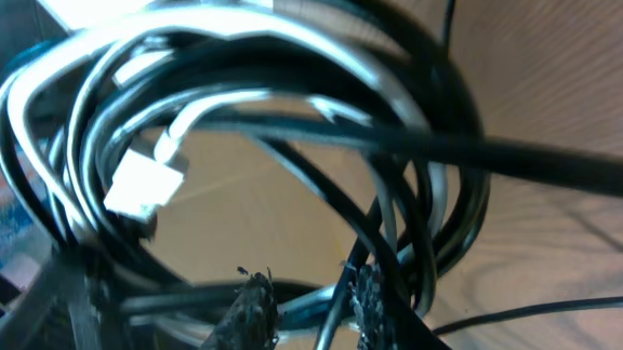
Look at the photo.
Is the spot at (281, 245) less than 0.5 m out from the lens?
nope
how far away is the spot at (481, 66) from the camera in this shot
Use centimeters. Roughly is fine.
Estimated at 22 cm.
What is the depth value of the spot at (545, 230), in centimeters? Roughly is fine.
Roughly 22 cm from the viewpoint.
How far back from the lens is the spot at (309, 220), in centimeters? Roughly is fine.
I'd say 93 cm.
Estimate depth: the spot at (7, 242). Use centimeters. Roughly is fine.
Its depth is about 83 cm.
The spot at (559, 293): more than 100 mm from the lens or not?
yep
